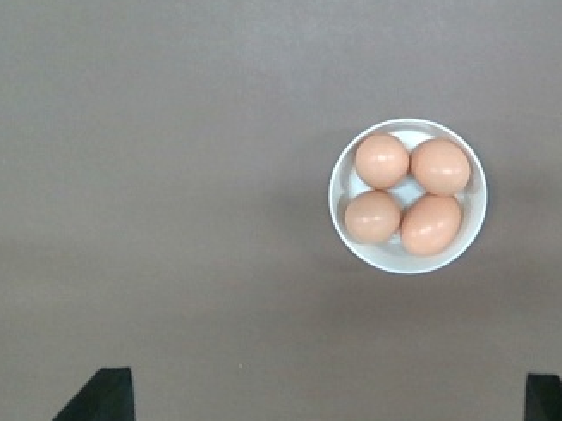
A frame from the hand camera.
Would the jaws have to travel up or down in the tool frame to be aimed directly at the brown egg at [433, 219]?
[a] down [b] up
a
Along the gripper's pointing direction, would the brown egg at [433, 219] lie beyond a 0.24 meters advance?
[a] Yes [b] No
a
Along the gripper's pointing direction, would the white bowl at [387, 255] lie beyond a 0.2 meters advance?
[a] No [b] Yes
b
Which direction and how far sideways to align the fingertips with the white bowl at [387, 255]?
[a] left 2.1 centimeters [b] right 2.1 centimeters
b
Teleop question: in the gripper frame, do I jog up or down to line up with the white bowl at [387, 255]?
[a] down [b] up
a
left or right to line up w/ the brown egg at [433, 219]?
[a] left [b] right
b
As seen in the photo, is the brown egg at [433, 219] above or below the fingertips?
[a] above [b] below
a
